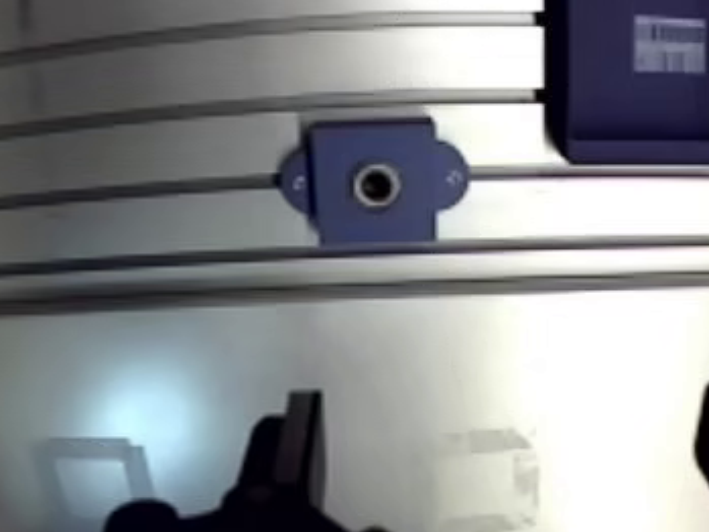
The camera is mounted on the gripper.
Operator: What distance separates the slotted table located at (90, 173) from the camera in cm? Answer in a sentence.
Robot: The camera sees the slotted table located at (90, 173) at a depth of 50.2 cm.
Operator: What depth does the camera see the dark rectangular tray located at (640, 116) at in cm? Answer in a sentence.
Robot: In camera coordinates, the dark rectangular tray located at (640, 116) has a depth of 47.5 cm.
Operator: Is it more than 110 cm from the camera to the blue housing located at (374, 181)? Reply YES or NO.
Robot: NO
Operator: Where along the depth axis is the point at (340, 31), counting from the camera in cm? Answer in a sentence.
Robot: In camera coordinates, the point at (340, 31) has a depth of 46.9 cm.
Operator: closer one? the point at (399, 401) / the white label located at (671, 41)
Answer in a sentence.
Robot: Of the point at (399, 401) and the white label located at (671, 41), the one in front from the camera's view is the white label located at (671, 41).
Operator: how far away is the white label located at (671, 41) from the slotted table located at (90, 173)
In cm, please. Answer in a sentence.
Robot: The slotted table located at (90, 173) and the white label located at (671, 41) are 39.0 cm apart.
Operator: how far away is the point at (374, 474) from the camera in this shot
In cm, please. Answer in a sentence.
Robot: Relative to the camera, the point at (374, 474) sits at a depth of 56.7 cm.
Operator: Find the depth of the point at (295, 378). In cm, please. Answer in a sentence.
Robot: The range from the camera to the point at (295, 378) is 53.9 cm.
